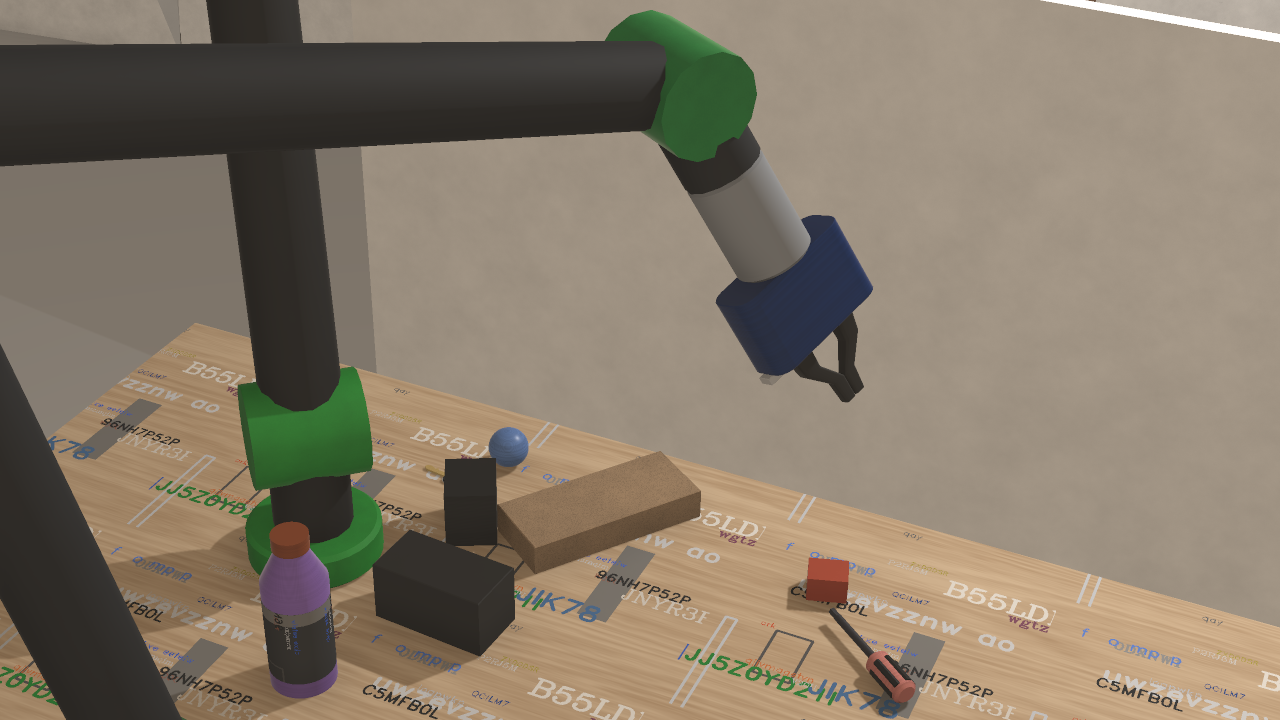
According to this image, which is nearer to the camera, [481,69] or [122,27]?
[481,69]

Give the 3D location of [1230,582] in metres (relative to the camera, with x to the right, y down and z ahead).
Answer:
(0.635, 0.239, 1.992)

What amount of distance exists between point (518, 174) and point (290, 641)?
2.679 feet

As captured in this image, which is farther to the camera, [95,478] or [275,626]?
[95,478]

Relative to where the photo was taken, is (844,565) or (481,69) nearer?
(481,69)

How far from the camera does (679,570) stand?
1.624m

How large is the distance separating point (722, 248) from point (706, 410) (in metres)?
0.892

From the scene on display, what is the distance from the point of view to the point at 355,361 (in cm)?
355.5

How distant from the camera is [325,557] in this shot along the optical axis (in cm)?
157.5

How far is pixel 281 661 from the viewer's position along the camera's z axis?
1461 mm

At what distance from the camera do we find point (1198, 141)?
1765 mm

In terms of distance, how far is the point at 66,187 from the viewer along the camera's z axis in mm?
4133

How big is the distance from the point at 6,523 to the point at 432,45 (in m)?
0.364

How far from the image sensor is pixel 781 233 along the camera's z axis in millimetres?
1282

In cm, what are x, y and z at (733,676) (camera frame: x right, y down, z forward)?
(7.6, 25.8, 151.0)

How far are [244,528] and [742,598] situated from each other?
452 millimetres

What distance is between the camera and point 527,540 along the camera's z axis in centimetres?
160.8
